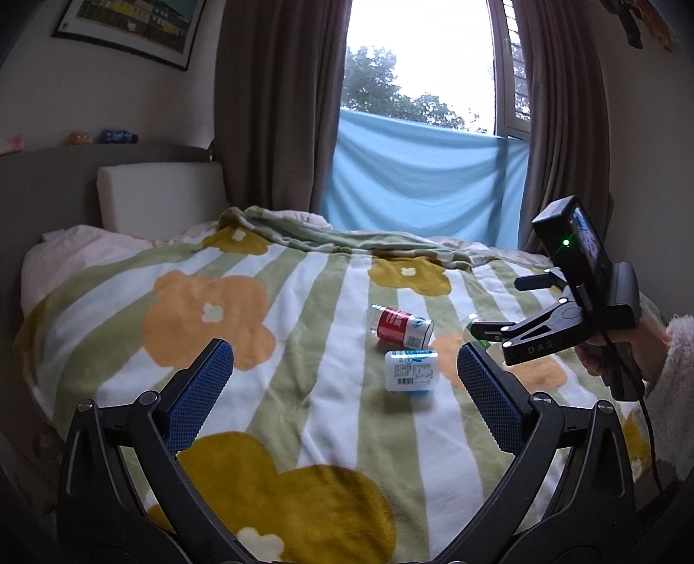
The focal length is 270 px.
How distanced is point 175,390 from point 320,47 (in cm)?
130.6

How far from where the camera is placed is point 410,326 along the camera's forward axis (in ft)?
1.445

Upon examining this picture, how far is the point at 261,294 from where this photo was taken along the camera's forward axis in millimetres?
550

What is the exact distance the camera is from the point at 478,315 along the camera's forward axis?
58.6 centimetres

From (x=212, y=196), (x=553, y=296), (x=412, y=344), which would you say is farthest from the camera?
(x=212, y=196)

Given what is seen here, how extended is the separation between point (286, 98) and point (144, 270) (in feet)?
3.016

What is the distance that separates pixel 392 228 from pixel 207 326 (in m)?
1.070

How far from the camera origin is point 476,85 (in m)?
1.086

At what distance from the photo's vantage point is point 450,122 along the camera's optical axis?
3.842 feet

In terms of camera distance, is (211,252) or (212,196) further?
(212,196)

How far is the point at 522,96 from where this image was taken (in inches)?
40.48

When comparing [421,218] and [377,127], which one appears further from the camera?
[421,218]

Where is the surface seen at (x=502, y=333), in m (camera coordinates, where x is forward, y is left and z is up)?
(0.201, -0.136, -0.058)

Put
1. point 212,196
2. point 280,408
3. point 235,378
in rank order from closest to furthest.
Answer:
point 280,408 → point 235,378 → point 212,196

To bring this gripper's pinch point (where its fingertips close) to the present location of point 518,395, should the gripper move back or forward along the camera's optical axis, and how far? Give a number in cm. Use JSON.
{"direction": "back", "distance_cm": 6.4}

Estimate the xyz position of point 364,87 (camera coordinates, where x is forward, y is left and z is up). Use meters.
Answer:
(1.131, -0.087, 0.908)

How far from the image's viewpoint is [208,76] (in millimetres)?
933

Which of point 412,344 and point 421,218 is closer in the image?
point 412,344

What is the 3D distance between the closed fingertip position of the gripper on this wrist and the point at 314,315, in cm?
42.2

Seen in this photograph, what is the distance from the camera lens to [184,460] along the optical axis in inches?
7.63

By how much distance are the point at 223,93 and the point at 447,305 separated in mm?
1293

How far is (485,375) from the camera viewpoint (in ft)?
0.274

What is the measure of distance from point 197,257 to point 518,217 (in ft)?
4.758

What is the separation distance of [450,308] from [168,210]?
910mm

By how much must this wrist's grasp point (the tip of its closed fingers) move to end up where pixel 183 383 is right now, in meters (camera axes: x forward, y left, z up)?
(-0.058, 0.055, -0.005)

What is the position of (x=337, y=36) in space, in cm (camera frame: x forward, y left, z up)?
(88.5, 4.2, 105.5)

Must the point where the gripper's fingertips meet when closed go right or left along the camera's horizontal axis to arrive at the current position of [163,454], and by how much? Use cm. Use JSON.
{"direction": "left", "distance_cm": 4.5}
